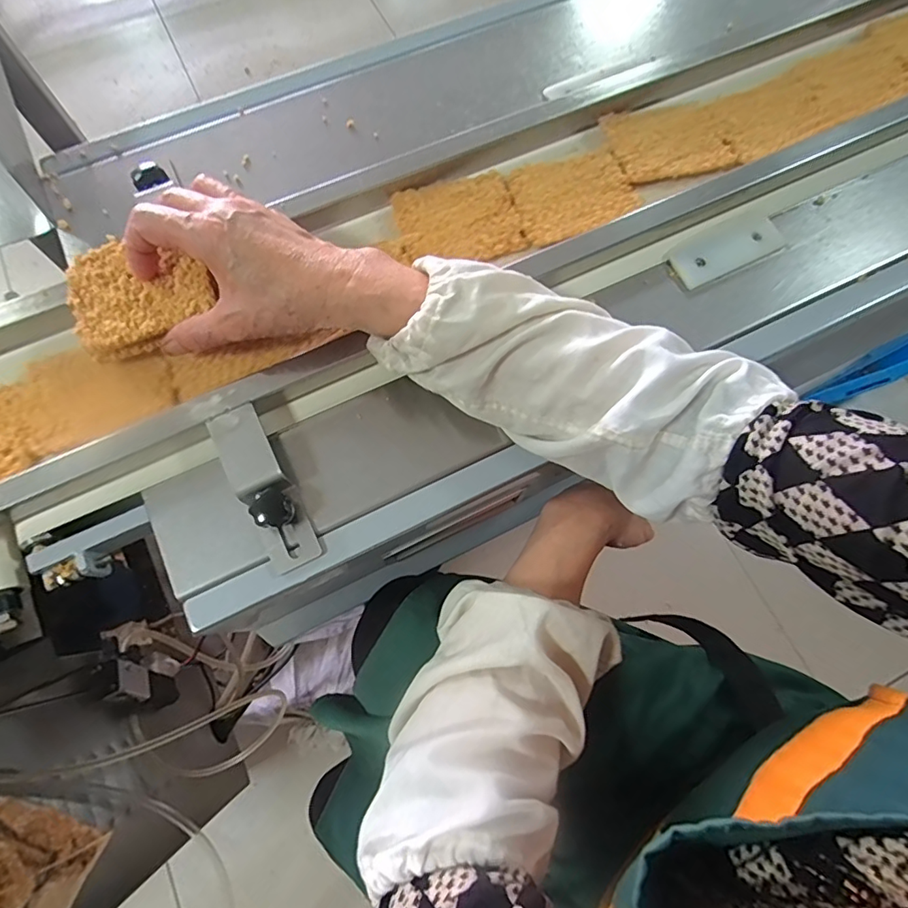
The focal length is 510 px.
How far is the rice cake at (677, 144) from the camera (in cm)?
39.6
